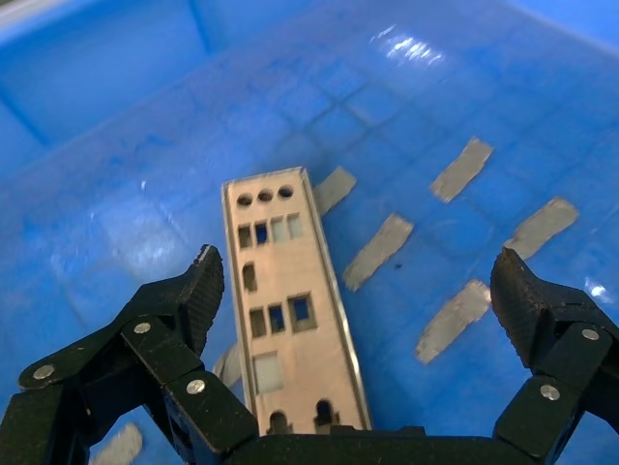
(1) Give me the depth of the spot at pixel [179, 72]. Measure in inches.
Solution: 12.6 inches.
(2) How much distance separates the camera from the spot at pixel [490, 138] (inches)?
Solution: 9.9 inches.
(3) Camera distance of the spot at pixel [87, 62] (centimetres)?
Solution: 28.0 centimetres.
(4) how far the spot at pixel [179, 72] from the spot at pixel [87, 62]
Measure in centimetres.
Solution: 6.2 centimetres.
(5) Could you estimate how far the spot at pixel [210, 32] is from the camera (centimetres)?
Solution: 31.5 centimetres.
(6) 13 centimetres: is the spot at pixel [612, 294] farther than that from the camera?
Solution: Yes.
